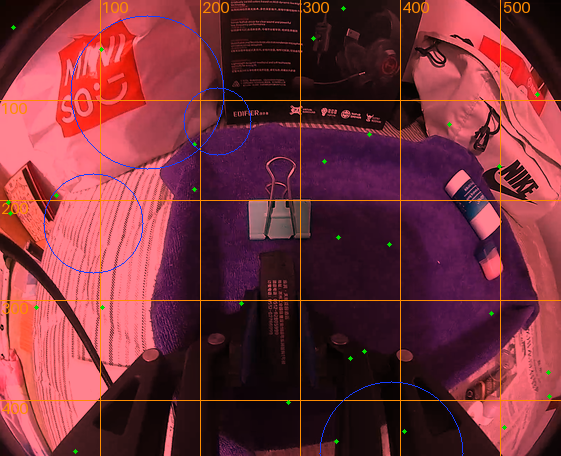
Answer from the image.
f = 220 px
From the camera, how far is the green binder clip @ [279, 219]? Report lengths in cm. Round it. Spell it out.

fourteen centimetres

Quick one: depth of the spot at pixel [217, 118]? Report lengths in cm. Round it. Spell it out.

twenty-one centimetres

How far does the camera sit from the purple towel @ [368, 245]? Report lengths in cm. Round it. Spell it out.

fifteen centimetres

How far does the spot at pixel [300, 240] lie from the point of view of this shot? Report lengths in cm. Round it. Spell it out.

fifteen centimetres

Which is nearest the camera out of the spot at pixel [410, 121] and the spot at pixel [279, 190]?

the spot at pixel [279, 190]

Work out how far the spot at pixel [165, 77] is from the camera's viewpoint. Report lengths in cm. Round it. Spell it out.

eleven centimetres

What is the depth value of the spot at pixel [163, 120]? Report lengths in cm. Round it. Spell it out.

fifteen centimetres

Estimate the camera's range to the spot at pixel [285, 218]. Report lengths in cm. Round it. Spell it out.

fourteen centimetres

